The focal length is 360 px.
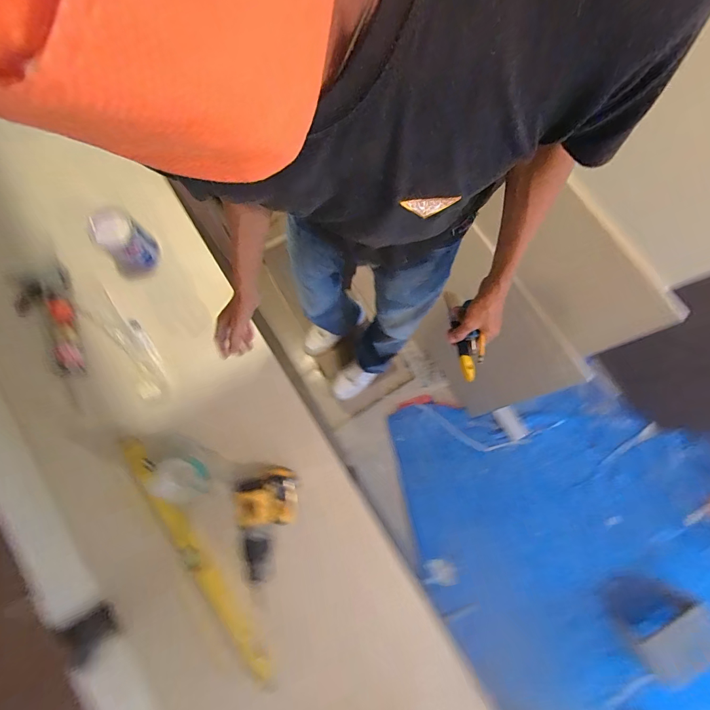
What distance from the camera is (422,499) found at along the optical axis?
5.674 ft

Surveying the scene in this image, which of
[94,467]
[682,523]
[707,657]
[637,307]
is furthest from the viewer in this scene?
[682,523]

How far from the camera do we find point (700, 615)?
150.6 cm

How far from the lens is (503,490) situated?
5.611ft

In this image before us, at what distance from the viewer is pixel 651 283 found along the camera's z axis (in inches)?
34.27

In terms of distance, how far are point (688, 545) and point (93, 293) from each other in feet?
8.818

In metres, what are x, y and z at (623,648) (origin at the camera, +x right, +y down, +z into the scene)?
(1.110, 1.210, 1.505)

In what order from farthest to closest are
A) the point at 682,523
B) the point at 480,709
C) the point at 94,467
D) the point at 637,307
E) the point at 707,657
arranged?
the point at 682,523
the point at 707,657
the point at 94,467
the point at 637,307
the point at 480,709

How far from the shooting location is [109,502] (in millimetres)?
988

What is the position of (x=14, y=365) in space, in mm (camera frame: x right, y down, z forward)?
(-917, 29, 980)

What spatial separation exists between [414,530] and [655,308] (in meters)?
1.308

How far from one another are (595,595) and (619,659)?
8.85 inches

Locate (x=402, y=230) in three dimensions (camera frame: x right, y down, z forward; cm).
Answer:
(4.6, -12.0, 35.1)

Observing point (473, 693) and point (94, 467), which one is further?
point (94, 467)

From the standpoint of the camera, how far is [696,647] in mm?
1462

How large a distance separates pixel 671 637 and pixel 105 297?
7.874 feet

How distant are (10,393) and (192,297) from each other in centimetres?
51.7

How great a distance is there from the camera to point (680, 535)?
5.883 feet

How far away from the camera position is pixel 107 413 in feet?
2.927

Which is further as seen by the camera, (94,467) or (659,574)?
(659,574)

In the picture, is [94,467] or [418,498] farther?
[418,498]

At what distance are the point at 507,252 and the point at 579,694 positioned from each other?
188.3cm

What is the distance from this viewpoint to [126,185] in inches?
38.13
